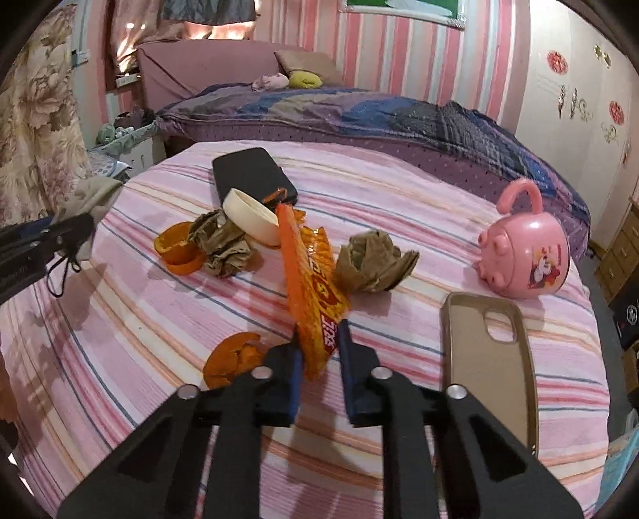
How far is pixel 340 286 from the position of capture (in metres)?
0.160

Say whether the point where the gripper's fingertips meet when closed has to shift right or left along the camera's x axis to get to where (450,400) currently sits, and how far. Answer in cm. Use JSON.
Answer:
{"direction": "right", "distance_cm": 3.9}

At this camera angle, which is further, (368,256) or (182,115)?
(182,115)

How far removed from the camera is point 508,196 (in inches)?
6.10

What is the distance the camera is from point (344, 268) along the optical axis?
6.24 inches

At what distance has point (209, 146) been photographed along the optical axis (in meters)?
0.390

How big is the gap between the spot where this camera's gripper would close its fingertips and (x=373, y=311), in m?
0.049

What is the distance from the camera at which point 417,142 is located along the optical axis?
2.070 ft

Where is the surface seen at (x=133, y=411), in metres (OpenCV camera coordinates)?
(-0.111, 0.089, 0.094)

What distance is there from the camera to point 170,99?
109.0 cm

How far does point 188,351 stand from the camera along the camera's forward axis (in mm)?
132

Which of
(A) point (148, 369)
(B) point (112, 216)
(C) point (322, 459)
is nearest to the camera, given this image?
(C) point (322, 459)

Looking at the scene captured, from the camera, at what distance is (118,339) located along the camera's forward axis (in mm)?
127

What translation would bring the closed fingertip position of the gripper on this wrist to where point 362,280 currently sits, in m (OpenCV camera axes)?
(0.026, -0.025, 0.028)

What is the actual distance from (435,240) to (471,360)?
0.122 m

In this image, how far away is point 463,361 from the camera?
131 millimetres

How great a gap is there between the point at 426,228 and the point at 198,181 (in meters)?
0.285

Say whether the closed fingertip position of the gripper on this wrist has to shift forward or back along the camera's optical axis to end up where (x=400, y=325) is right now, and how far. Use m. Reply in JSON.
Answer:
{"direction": "forward", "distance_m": 0.026}

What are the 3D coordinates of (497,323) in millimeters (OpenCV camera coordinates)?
(140, 48, 153)

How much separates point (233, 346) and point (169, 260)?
10.3 centimetres

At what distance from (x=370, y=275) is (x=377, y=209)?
11.3 centimetres

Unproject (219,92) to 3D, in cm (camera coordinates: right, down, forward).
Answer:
(-62.4, -105.4, 116.4)

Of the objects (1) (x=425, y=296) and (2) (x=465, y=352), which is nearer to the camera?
(2) (x=465, y=352)

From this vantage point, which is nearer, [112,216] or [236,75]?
[112,216]

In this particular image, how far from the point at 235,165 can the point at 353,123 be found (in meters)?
0.562

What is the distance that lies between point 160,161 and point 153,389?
147.6 centimetres

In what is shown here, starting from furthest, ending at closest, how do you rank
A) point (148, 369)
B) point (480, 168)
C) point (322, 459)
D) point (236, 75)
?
point (236, 75)
point (480, 168)
point (148, 369)
point (322, 459)
